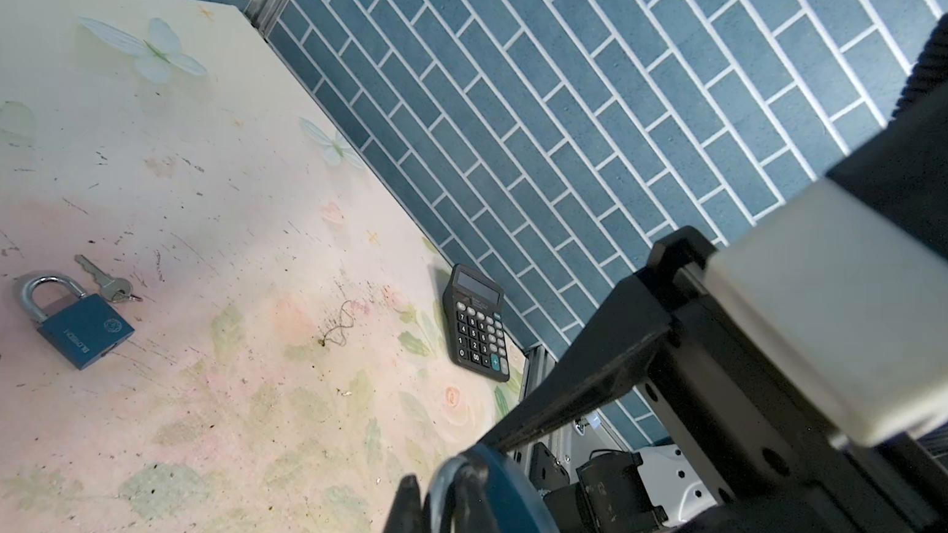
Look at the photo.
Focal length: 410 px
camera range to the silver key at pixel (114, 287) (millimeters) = 305
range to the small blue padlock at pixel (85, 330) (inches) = 11
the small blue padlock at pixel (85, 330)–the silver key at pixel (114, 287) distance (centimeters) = 5
